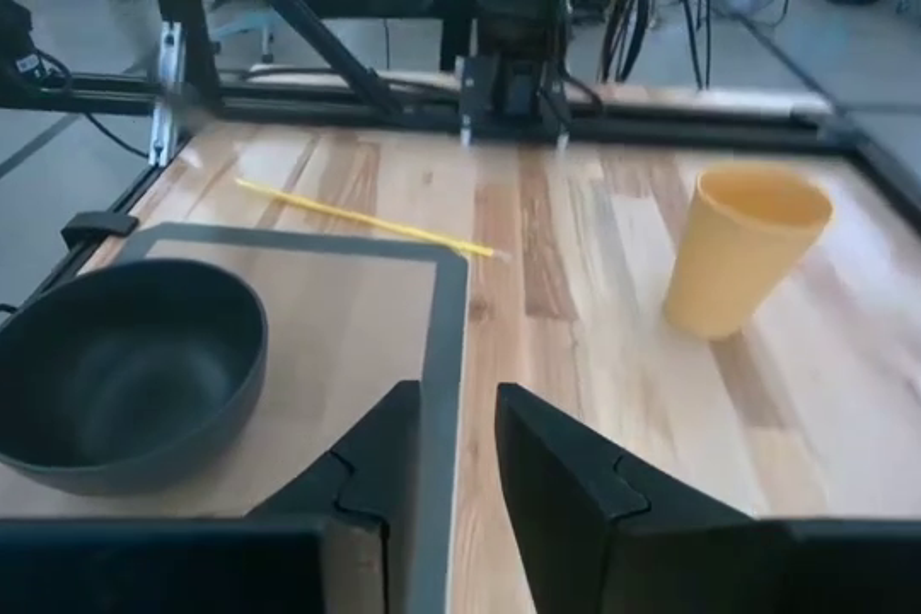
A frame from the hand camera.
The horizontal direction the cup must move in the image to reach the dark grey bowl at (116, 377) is left.
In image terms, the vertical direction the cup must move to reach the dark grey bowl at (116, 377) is down.
